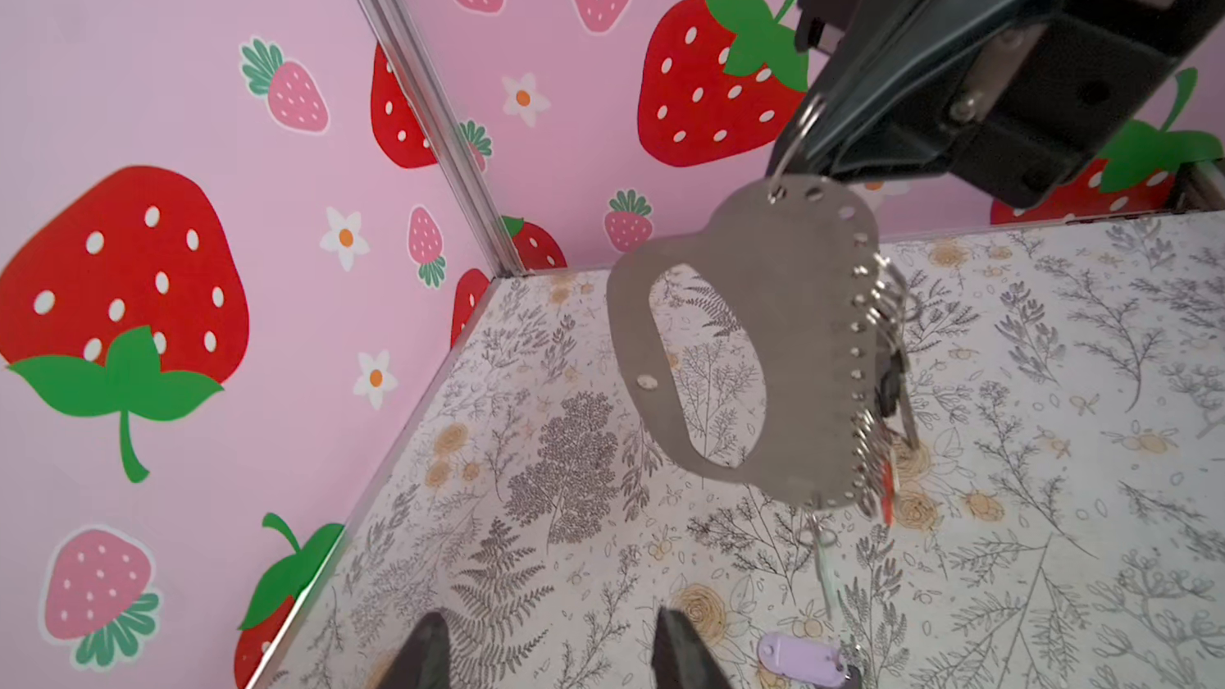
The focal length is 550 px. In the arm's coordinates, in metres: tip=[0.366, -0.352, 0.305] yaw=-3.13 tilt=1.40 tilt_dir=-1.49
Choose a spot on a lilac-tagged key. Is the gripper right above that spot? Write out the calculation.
Lilac-tagged key: pixel (799, 659)
Where the gripper would land: below the picture
Offset right in the picture: about 0.039 m
Offset up in the picture: about 0.107 m
Picture right, in the arm's axes = (cos(yaw), sin(yaw)) = (cos(-3.13), sin(-3.13)) = (-1.000, -0.012)
Picture up, in the arm's axes = (-sin(yaw), cos(yaw)) = (0.012, -1.000)
Move = offset right * picture right + offset up * picture up = 0.039 * (-1.000, -0.012) + 0.107 * (0.012, -1.000) = (-0.038, -0.107) m
Goal = tip + move = (0.366, -0.352) + (-0.038, -0.107) = (0.328, -0.459) m
Distance to move = sqrt((-0.038)^2 + (-0.107)^2) = 0.114 m
Lined up (within 0.02 m)? 0.114 >= 0.02, so no
